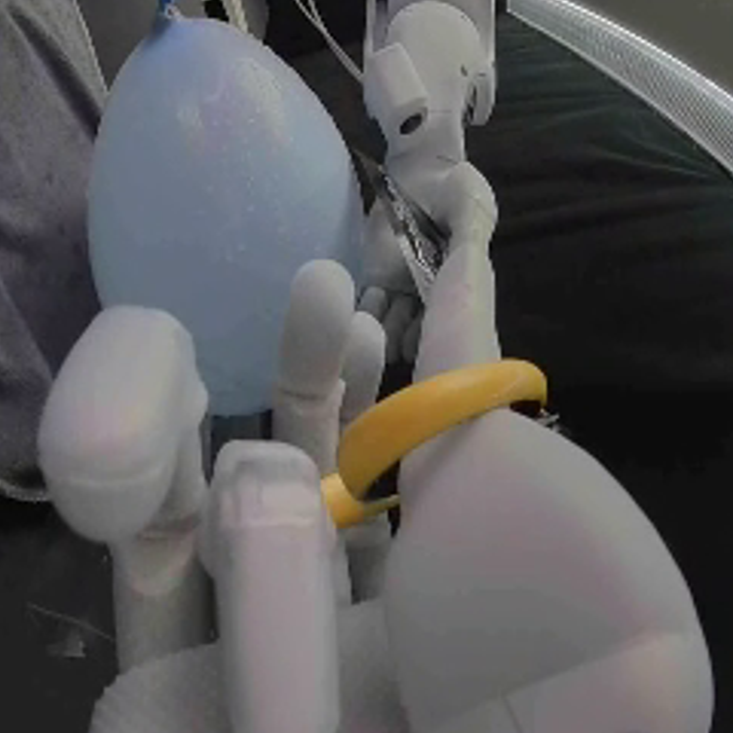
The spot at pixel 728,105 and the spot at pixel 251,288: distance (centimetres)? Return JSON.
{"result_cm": 180.0}
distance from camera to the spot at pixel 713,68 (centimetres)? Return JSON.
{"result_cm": 107.2}
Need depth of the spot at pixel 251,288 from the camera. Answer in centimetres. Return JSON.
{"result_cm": 19.9}
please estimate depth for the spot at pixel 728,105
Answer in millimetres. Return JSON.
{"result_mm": 1046}
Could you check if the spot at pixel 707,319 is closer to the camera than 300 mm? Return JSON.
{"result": false}
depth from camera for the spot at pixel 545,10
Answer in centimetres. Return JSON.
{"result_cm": 201.2}
